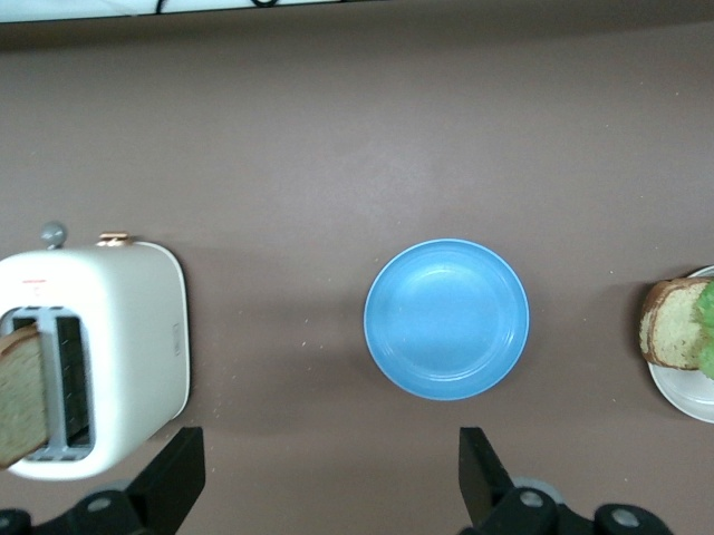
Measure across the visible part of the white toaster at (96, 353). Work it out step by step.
Real size ≈ 21.7 cm
Opposite edges: (89, 247), (104, 471)
Apparent size = √((104 - 89)² + (471 - 247)²) = 225 px
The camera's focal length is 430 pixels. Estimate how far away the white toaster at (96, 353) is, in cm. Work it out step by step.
Depth = focal length × real size / apparent size = 430 × 21.7 / 225 = 41.5 cm
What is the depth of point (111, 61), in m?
0.53
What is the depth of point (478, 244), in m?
0.54
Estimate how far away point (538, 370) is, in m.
0.55
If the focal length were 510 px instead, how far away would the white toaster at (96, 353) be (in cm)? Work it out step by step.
Depth = focal length × real size / apparent size = 510 × 21.7 / 225 = 49.2 cm
